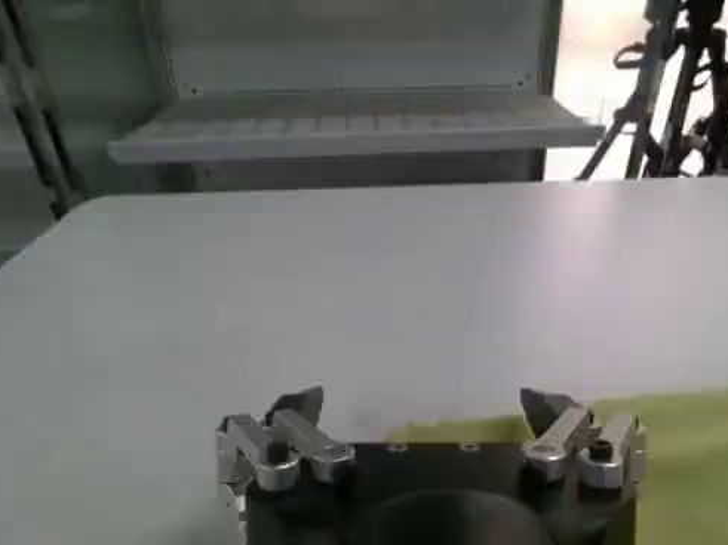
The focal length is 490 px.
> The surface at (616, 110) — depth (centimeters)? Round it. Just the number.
120
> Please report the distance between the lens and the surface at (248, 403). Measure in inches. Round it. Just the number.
10
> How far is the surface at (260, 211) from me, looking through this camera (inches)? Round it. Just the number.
18
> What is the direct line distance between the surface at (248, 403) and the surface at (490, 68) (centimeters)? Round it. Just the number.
114
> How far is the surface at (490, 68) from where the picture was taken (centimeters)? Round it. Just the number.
117
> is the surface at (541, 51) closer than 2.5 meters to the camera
Yep.
